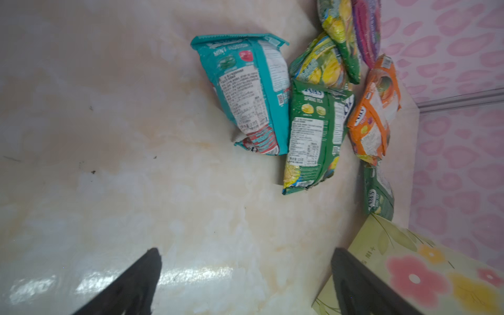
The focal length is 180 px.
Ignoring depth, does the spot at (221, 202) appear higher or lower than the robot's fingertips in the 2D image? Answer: higher
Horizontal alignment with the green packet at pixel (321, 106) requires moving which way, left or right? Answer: right
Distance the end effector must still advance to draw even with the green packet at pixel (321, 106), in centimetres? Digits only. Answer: 18.3
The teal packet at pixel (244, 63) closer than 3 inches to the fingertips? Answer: no
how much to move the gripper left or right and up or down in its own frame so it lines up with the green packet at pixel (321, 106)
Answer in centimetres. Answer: right by 10.3; up by 3.6
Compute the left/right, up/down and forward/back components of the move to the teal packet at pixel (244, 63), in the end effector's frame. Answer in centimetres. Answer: left by 0.2; up by 8.6; forward by 13.7
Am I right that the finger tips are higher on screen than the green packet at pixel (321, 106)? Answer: no
